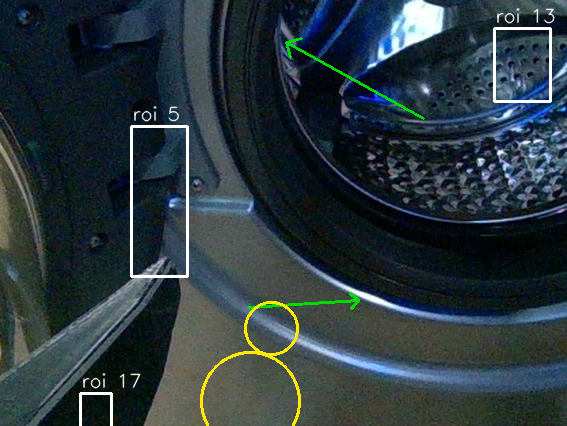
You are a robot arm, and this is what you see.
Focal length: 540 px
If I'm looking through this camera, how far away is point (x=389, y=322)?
0.424 metres
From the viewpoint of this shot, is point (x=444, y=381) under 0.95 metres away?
yes
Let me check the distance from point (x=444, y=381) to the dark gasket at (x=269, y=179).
0.229 metres
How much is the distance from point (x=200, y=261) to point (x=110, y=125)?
0.152 metres
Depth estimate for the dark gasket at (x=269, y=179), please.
0.363 metres
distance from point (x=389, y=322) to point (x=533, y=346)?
0.120 metres
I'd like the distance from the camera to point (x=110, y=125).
0.273 metres
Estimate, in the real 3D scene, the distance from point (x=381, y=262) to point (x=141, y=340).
0.339 metres
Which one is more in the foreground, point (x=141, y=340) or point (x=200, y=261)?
point (x=141, y=340)
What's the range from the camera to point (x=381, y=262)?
0.411 metres
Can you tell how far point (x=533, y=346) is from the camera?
0.424 metres
